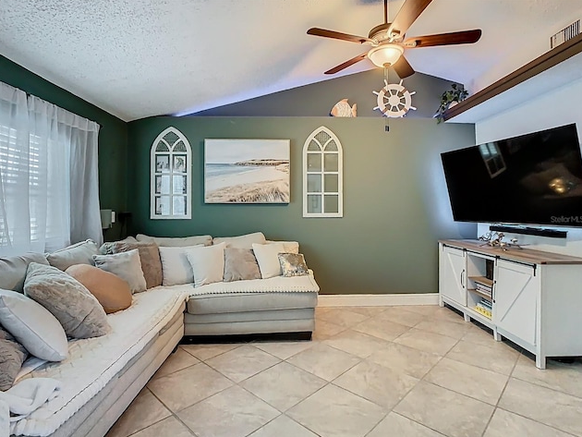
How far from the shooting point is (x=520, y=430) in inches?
71.3

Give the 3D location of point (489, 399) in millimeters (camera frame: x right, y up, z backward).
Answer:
(1275, -1165, -2106)

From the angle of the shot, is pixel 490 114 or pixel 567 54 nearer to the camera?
pixel 567 54

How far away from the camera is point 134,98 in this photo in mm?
3391

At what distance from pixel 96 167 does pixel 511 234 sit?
4410 mm

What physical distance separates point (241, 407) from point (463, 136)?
13.3 feet

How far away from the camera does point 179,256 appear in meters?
3.39

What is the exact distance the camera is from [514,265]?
286 centimetres

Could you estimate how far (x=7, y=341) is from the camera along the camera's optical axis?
1.54m

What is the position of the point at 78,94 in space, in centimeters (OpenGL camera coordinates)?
(-202, 118, -310)

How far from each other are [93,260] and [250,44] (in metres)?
2.28

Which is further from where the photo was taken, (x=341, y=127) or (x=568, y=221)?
(x=341, y=127)

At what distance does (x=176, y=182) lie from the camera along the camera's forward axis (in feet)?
13.6

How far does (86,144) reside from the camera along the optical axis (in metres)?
3.20

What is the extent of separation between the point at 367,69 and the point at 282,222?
2350mm

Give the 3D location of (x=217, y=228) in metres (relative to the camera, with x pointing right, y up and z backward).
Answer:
(-0.93, -0.13, -4.14)

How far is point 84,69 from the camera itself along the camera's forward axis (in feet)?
8.62

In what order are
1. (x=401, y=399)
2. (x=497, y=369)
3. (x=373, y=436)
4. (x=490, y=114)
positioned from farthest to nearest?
1. (x=490, y=114)
2. (x=497, y=369)
3. (x=401, y=399)
4. (x=373, y=436)

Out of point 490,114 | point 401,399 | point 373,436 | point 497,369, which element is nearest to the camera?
point 373,436

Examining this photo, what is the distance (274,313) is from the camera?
9.92 feet

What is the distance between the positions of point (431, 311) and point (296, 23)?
3.43m

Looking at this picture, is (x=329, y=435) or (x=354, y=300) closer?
(x=329, y=435)

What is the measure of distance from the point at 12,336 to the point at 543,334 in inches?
137
